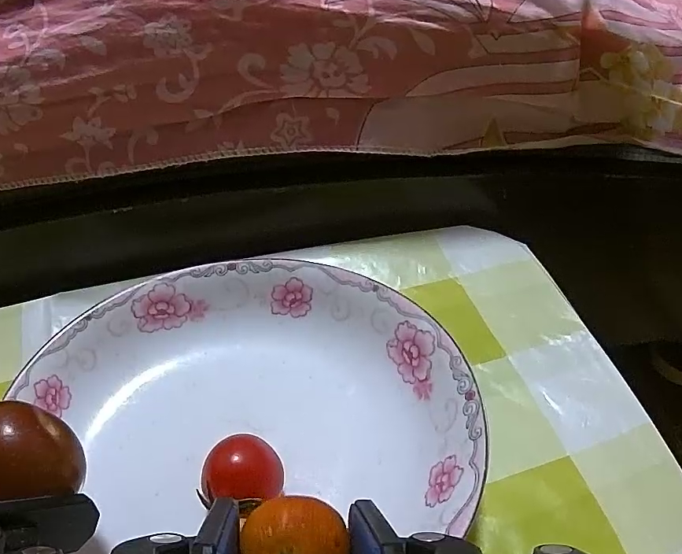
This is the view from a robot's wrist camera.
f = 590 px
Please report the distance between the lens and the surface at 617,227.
35cm

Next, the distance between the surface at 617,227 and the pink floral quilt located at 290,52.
23cm

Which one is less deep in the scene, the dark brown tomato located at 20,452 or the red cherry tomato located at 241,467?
the dark brown tomato

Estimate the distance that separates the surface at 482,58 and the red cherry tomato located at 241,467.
24cm

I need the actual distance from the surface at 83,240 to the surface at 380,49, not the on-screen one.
18cm

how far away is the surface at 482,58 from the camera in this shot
29cm

